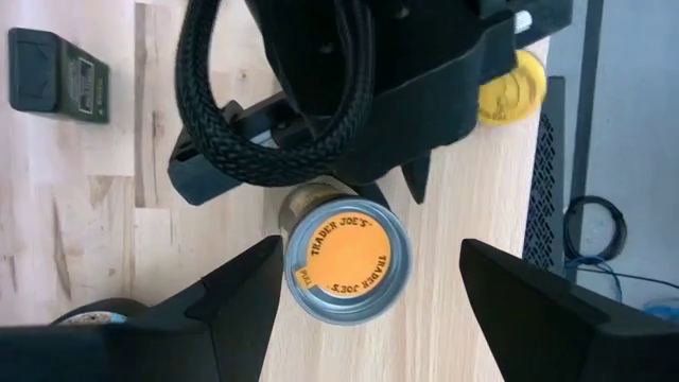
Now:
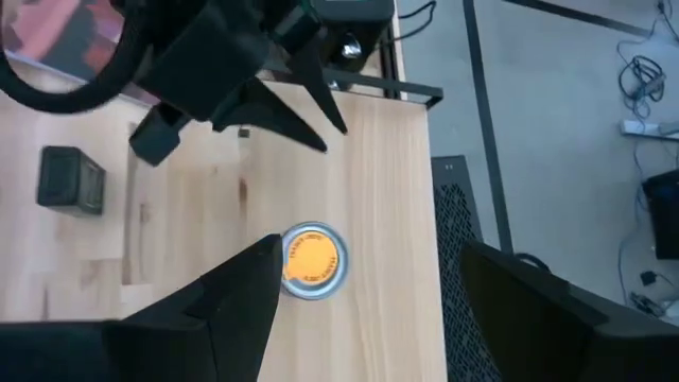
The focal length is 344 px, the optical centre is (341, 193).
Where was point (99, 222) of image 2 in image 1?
[105, 132]
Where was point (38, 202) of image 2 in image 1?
[12, 105]
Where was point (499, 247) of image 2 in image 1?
[569, 189]
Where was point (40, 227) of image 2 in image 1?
[41, 132]
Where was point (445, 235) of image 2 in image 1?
hidden
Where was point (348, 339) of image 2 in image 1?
[388, 320]
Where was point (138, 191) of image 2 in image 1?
[149, 96]
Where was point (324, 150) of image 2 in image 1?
hidden
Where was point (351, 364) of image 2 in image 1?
[388, 349]
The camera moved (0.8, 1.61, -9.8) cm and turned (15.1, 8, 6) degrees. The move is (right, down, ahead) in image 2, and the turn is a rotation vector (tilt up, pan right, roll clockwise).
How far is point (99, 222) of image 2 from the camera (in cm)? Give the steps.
In image 1: (105, 132)
Lens distortion: small
Without the rotation = (105, 132) rotated by (-15.1, -8, -6) degrees = (26, 252)
Disparity in x = 26 − 99 = -73 px
Pixels from centre = 26 − 341 = -315 px
Depth = (focal length × move right − pixels from centre × move ahead) / disparity = (344 × 0.8 − (-315) × (-9.8)) / (-73) = (275.2 − 3087) / (-73) = -2811.8 / (-73) = 38.5 cm
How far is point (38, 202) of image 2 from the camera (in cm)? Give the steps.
In image 1: (12, 105)
Lens distortion: small
Without the rotation = (12, 105) rotated by (-15.1, -8, -6) degrees = (-90, 233)
Disparity in x = -90 − 38 = -128 px
Pixels from centre = -90 − 341 = -431 px
Depth = (focal length × move right − pixels from centre × move ahead) / disparity = (344 × 0.8 − (-431) × (-9.8)) / (-128) = (275.2 − 4223.8) / (-128) = -3948.6 / (-128) = 30.8 cm
